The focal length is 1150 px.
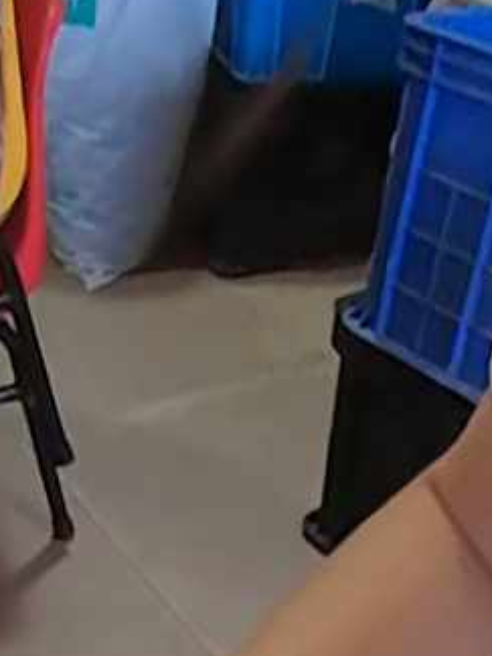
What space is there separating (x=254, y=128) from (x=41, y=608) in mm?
946

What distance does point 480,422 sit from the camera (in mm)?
409

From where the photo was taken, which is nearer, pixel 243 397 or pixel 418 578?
pixel 418 578

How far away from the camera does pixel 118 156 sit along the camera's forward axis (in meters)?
1.82

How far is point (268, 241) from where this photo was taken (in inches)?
76.58

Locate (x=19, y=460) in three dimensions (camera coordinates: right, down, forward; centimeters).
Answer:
(-30.1, 17.5, 149.9)

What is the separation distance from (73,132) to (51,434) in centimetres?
62.3

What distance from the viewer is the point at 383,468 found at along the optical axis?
1.27 m

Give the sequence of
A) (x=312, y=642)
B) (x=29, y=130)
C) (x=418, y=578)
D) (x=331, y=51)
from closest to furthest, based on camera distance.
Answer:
(x=312, y=642), (x=418, y=578), (x=29, y=130), (x=331, y=51)

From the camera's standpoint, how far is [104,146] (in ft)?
5.88

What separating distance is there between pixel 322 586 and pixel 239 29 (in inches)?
62.88

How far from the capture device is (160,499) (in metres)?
1.48

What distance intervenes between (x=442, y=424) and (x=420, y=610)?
91.4 centimetres

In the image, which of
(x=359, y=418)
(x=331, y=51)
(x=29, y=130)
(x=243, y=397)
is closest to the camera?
(x=29, y=130)

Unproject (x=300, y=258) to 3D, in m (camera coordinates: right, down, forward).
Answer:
(0.091, -0.116, 1.978)

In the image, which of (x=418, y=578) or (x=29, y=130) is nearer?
(x=418, y=578)

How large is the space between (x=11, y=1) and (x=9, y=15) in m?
0.01

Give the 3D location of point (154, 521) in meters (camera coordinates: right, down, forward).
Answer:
(-0.115, 0.245, 1.438)

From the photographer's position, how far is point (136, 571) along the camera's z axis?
4.443 feet

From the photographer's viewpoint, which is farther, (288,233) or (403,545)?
(288,233)

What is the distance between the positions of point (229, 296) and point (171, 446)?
434 millimetres

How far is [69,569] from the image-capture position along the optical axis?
129.5 cm

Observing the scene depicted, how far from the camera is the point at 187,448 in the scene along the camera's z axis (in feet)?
5.15
